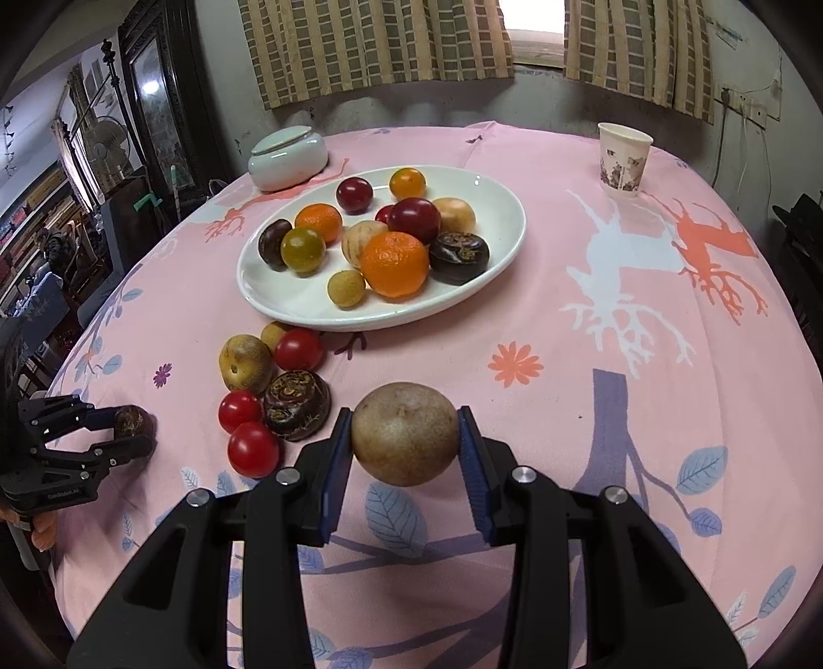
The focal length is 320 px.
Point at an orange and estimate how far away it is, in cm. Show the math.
Position in the image: (395, 259)
Endpoints: (360, 265), (428, 265)
Size in pixels = 428 - 360 = 68 px
Real size ~ 4.6 cm
Distance = focal length * real size / size in pixels = 320 * 4.6 / 68 = 21.6 cm
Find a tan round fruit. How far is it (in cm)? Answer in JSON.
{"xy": [404, 426], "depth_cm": 10.1}
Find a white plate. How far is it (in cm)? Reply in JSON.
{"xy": [284, 296], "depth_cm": 24.6}
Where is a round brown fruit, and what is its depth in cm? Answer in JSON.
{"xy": [247, 365], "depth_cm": 18.2}
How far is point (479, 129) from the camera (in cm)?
48.5
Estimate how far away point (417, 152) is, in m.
0.429
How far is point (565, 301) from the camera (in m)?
0.208
